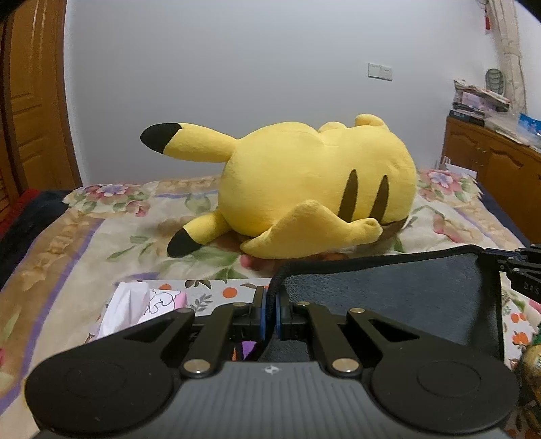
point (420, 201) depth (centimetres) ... 64
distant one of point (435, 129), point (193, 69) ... point (435, 129)
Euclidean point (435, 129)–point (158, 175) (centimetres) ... 192
